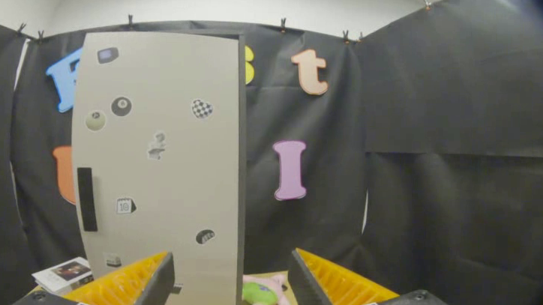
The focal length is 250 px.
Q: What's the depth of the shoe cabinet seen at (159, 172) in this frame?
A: 45.6 cm.
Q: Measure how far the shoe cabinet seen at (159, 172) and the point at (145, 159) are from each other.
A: 4.2 cm.
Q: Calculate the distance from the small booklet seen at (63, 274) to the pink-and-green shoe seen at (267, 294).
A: 72.9 cm.
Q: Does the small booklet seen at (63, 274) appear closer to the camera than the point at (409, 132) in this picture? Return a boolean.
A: True
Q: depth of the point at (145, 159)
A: 44.1 cm.
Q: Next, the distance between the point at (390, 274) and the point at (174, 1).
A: 208.5 cm.
